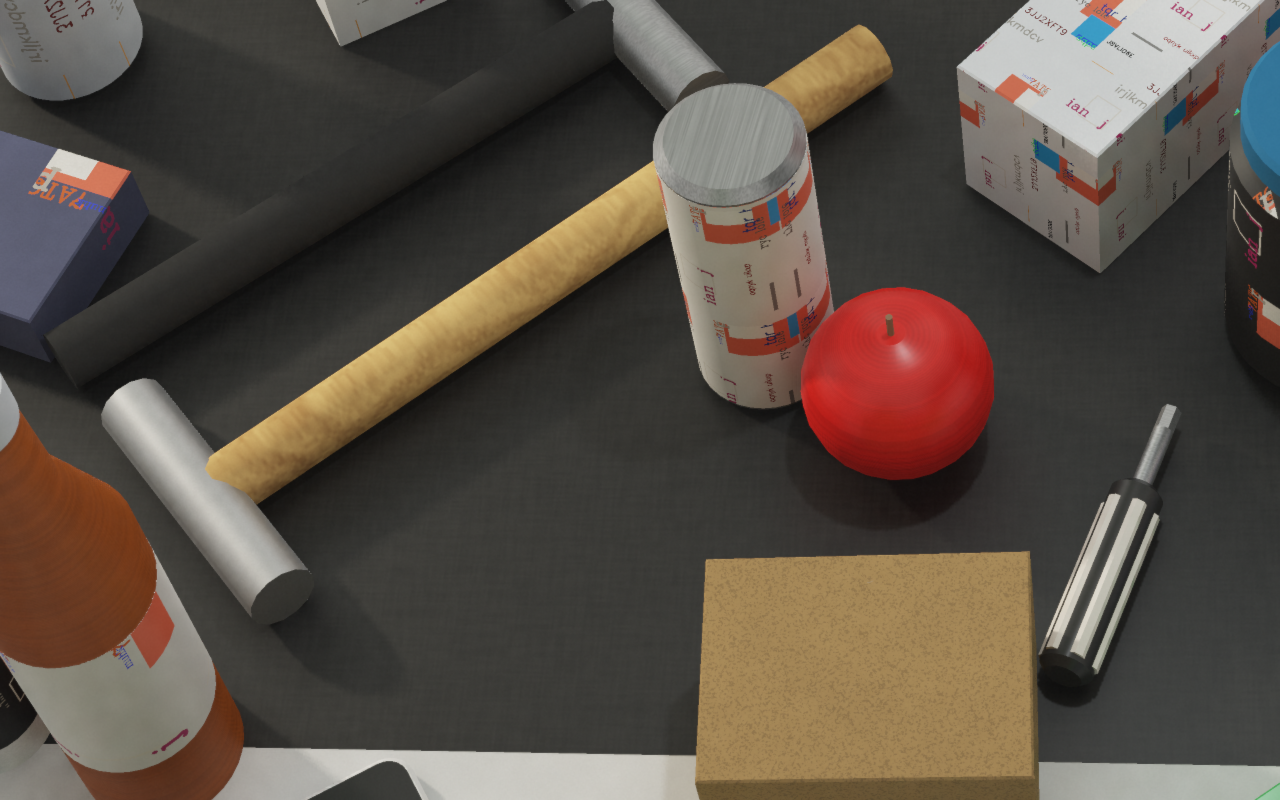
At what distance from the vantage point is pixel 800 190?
1043mm

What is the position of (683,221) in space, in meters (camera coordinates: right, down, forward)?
(0.015, -0.061, 1.047)

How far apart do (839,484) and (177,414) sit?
0.821 ft

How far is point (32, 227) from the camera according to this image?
47.16 inches

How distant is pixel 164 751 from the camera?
104.1 centimetres

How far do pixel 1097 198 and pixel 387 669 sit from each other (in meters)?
0.309

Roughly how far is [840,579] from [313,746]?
0.675 ft

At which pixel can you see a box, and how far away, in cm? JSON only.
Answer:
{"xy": [869, 678], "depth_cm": 99.4}

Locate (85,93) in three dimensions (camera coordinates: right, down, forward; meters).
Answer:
(-0.229, -0.127, 1.262)

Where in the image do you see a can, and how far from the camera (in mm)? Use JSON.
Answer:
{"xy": [745, 238], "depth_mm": 1044}

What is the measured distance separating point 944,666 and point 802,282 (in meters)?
0.160

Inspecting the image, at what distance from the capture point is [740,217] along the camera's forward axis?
103.4 centimetres

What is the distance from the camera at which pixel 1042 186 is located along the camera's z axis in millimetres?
1136

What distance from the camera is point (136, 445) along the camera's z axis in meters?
1.140

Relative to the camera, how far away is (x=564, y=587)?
1.107m

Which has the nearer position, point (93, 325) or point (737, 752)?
point (737, 752)

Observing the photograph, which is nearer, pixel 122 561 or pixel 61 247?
pixel 122 561

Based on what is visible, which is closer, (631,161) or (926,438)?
(926,438)

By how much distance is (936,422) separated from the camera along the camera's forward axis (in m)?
1.067
